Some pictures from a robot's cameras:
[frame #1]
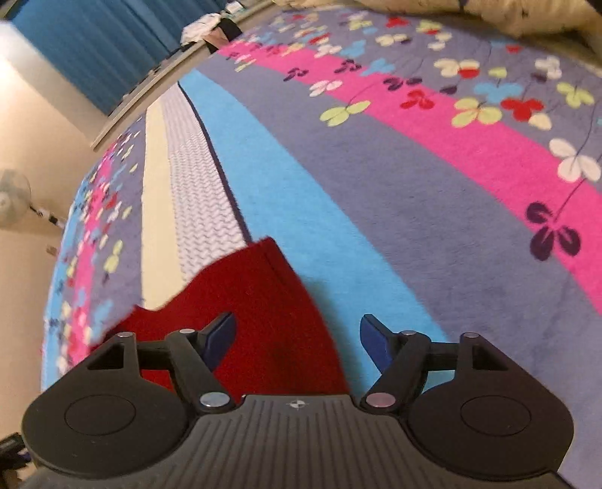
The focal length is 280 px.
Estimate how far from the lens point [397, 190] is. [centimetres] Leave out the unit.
27.4
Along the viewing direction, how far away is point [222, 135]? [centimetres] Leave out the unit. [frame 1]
52.0
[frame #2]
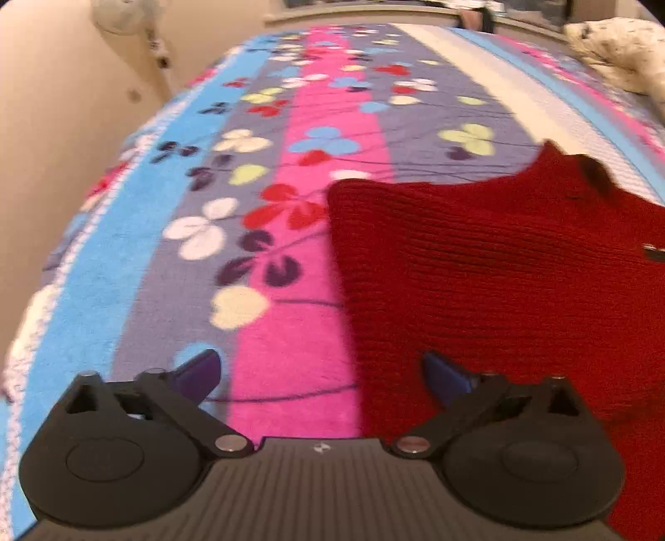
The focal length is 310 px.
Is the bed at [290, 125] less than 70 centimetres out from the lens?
Yes.
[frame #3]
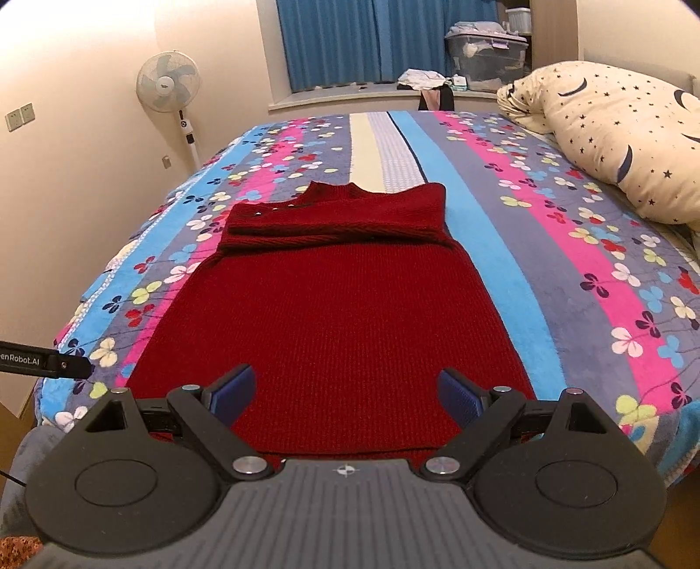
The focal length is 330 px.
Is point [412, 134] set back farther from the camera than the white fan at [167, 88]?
No.
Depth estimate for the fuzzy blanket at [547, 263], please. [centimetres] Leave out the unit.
51.1
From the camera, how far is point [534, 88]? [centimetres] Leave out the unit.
107.6
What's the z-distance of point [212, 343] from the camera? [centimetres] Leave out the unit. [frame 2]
18.4
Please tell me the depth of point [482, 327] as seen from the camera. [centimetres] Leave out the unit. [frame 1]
17.7
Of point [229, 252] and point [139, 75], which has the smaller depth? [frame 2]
point [229, 252]
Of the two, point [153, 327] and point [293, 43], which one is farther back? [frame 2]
point [293, 43]
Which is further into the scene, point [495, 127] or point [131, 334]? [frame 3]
point [495, 127]
